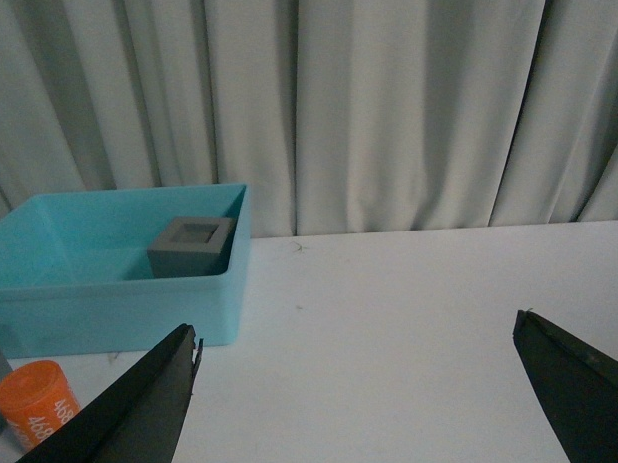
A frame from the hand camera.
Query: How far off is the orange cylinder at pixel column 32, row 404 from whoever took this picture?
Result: ~11.7 inches
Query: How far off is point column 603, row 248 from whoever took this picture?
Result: ~23.7 inches
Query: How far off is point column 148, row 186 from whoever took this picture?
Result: ~23.4 inches
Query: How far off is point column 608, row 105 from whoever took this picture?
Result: ~22.4 inches
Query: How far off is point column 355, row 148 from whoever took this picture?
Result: ~22.1 inches
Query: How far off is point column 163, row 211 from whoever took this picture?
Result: ~23.4 inches
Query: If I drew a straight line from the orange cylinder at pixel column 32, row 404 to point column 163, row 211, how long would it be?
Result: ~13.4 inches
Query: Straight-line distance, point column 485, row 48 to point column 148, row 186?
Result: ~19.7 inches
